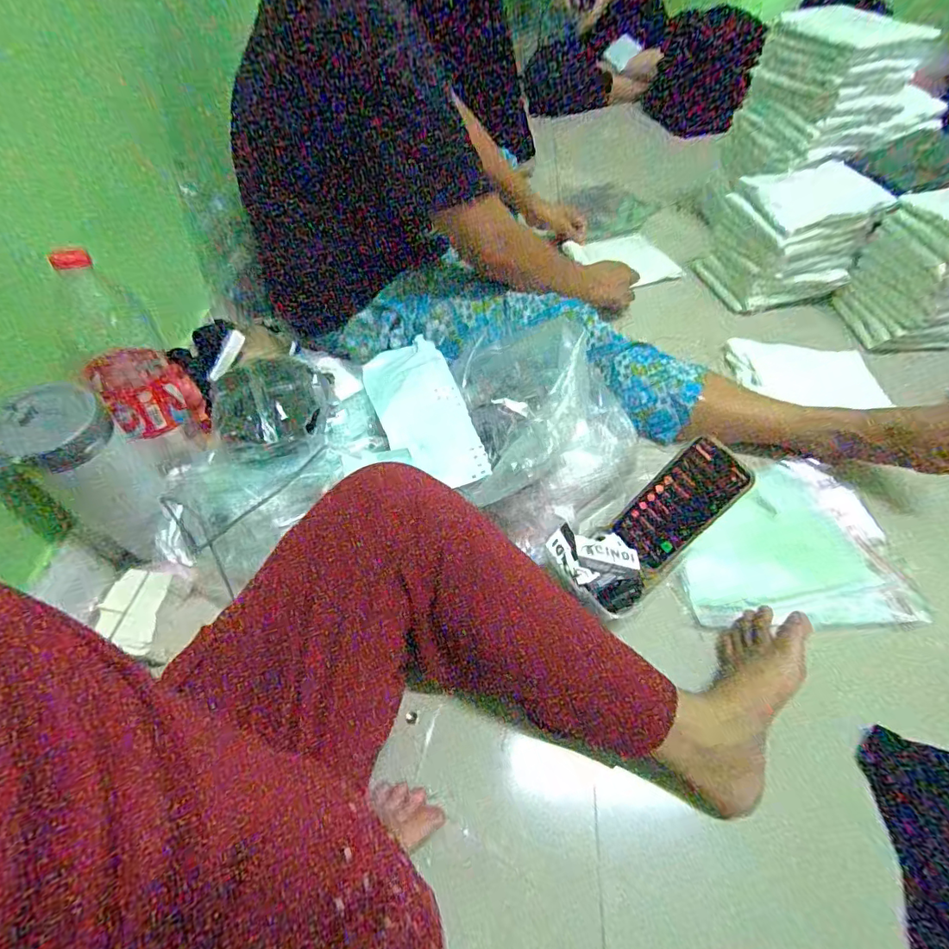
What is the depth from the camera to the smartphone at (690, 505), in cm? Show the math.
Opposite edges: (630, 548), (732, 453)
True span across the line of sight ≈ 15.7 cm
Span in pixels = √((732 - 630)² + (548 - 453)²) = 139 px
Focal length ≈ 490 px
Depth = focal length · true span / span in pixels = 490 · 15.7 / 139 = 55.3 cm
